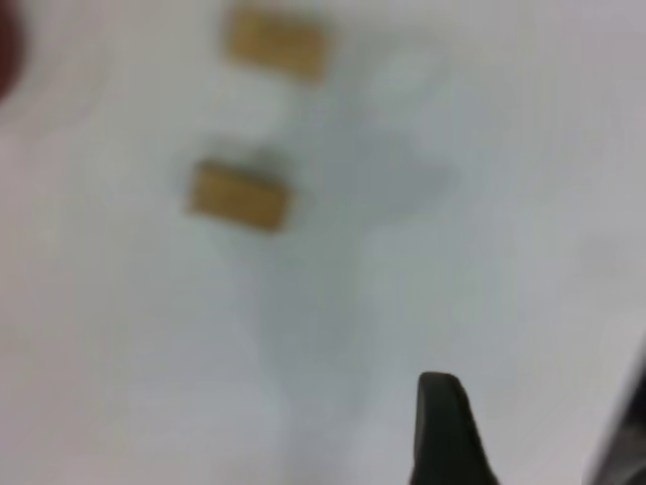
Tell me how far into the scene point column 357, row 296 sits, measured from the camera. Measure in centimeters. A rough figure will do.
Roughly 45cm

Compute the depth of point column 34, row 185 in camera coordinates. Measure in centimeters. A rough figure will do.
Roughly 40cm

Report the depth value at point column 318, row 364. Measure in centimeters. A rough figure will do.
Roughly 46cm

